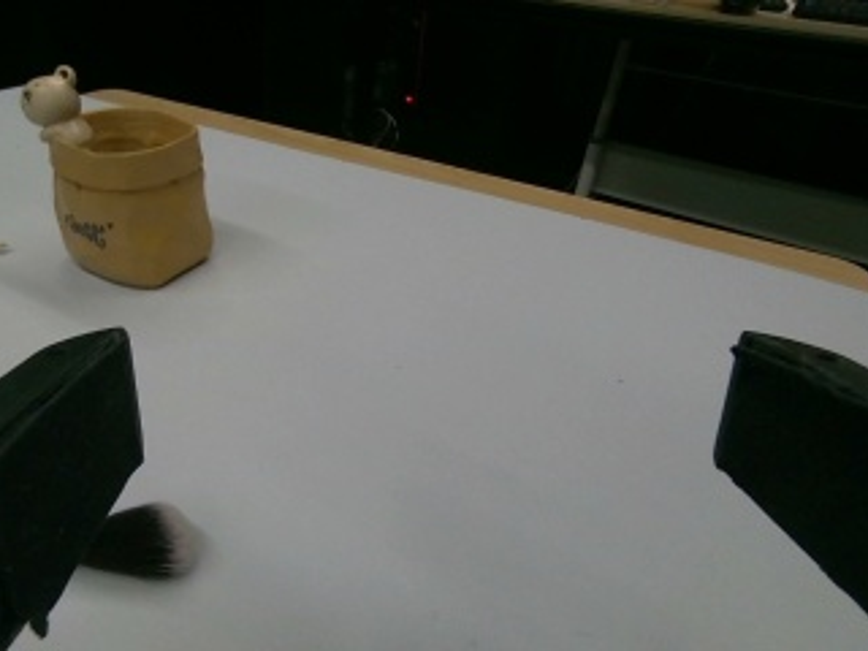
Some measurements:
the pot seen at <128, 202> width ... 3.1 inches
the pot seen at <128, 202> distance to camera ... 11.5 inches
